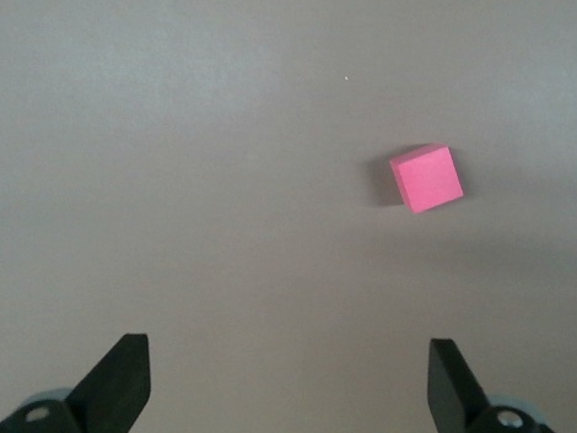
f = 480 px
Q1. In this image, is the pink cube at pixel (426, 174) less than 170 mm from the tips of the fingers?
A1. No

